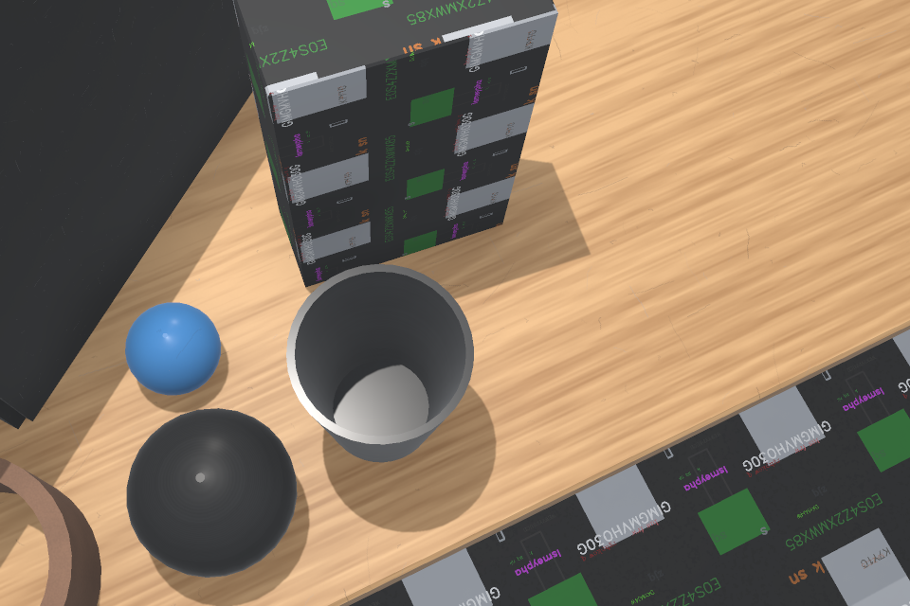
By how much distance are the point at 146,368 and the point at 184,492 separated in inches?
2.73

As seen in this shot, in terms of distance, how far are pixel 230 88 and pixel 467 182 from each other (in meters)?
0.129

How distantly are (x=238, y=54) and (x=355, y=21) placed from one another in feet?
0.548

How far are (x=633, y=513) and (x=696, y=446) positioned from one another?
98 mm

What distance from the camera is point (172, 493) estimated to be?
0.426 meters

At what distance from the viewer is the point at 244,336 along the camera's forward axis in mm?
513

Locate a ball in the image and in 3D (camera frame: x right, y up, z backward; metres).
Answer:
[172,348], at (-0.116, -0.019, -0.469)

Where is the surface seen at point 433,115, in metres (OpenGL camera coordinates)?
(-0.008, 0.066, -0.403)

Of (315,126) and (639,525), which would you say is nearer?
(315,126)

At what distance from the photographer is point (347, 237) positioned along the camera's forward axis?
1.581ft

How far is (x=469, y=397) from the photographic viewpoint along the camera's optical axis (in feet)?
1.675

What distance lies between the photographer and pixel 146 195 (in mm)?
492

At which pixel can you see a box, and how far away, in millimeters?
(391, 118), 394 millimeters

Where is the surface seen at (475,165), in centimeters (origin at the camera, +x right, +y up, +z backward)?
(0.8, 5.5, -45.9)

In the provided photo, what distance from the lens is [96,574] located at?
0.469 m

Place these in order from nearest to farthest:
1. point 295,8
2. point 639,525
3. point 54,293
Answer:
point 295,8, point 54,293, point 639,525

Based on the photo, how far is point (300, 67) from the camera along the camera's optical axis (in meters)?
0.354

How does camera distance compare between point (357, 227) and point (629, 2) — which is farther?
point (629, 2)

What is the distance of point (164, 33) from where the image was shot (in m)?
0.433
